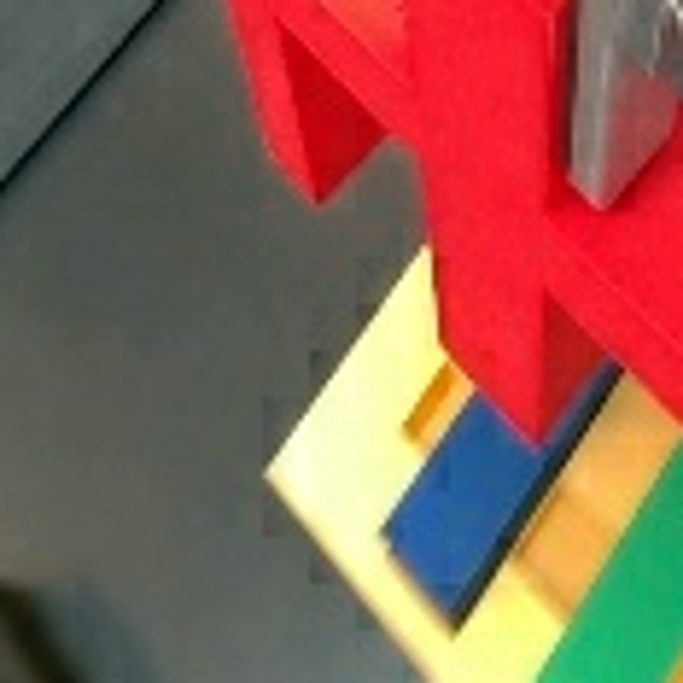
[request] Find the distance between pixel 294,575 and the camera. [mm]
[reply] roughly 451 mm
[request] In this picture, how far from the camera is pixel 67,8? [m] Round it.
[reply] roughly 0.54 m
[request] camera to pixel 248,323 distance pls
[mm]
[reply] roughly 490 mm
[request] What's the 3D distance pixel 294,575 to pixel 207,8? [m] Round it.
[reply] roughly 0.26 m
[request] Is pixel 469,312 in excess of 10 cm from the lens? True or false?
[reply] true
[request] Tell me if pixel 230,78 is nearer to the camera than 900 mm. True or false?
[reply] true
